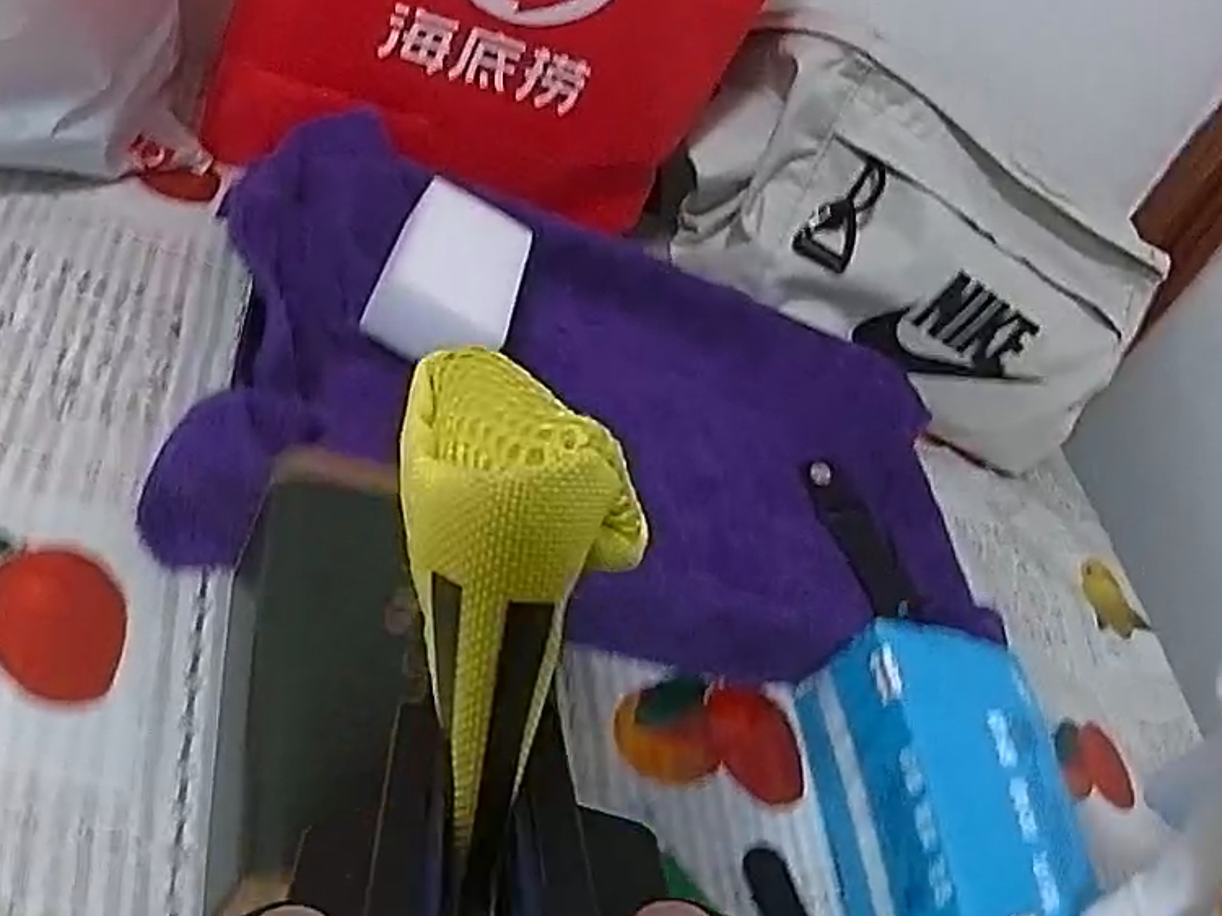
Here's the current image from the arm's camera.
Q: Jaw opening for the white foam block located at (454, 270) (centimeters)? Reply in plain English.
A: The white foam block located at (454, 270): about 5.2 cm.
Q: Give the depth of the purple towel relative to the camera. In centimeters, please. Reply in plain English.
A: Roughly 48.4 cm from the viewpoint.
Q: From the camera, how far is the blue tissue pack (centimeters)? Reply in plain English.
A: Looks like 27.5 cm.
